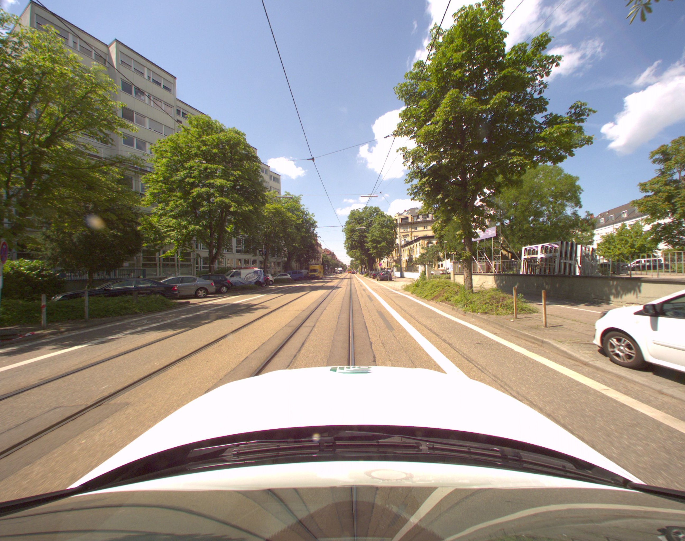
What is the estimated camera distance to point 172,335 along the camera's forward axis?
6358 mm

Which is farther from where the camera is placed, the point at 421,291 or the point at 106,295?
the point at 421,291

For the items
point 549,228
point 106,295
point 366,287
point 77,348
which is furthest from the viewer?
point 549,228

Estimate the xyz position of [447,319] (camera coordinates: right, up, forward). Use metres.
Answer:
(3.07, -1.53, 7.86)

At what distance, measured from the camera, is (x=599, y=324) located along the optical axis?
4.40 m

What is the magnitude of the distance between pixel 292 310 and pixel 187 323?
348cm

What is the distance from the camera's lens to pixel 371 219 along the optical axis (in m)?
59.9

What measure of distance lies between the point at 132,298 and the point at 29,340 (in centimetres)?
418

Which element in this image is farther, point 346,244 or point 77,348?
point 346,244

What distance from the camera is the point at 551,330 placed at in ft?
19.6

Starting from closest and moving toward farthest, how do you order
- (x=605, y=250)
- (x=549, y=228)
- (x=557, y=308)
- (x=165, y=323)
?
1. (x=165, y=323)
2. (x=557, y=308)
3. (x=549, y=228)
4. (x=605, y=250)

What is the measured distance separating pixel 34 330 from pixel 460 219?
14.4 metres

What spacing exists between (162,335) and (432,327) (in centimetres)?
687

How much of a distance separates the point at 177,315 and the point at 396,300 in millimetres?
9426

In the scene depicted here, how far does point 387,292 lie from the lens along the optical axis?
1747cm

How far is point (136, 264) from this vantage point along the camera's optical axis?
24.7 meters

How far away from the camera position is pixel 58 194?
31.4 feet

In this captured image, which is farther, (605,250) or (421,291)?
(605,250)

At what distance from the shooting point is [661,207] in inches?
1060

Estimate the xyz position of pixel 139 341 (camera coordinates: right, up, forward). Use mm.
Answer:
(-4785, -1643, 5892)

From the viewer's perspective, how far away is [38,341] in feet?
20.9

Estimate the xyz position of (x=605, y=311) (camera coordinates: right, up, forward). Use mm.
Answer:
(4409, -722, 4380)

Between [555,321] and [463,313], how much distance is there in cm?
271
